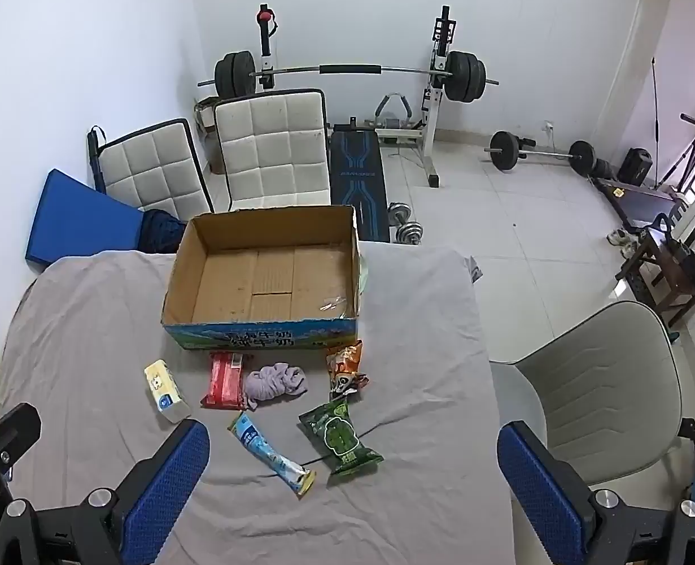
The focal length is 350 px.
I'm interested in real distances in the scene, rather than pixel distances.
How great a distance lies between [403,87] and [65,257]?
79.43 inches

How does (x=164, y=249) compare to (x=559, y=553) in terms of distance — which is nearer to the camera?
(x=559, y=553)

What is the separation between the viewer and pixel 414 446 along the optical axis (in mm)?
500

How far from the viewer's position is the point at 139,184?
107.8 cm

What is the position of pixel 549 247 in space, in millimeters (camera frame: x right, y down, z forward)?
(1147, -228, 1758)

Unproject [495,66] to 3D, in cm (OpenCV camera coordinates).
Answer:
(94.8, -144.2, 181.8)

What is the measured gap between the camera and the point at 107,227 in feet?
3.081

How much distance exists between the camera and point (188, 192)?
3.831 feet

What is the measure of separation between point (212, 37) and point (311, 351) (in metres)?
2.059

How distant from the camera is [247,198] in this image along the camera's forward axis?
1.307m

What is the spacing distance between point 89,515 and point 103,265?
86.0 cm

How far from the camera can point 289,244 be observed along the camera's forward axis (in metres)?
0.725

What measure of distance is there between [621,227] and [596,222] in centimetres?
26.9

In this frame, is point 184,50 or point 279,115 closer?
point 279,115

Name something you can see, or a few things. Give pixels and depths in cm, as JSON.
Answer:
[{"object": "grey-cloth-covered table", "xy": [411, 533], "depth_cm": 41.1}]

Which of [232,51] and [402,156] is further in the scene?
[402,156]

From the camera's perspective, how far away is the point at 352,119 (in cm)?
210.1

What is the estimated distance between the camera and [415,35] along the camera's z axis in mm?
1683
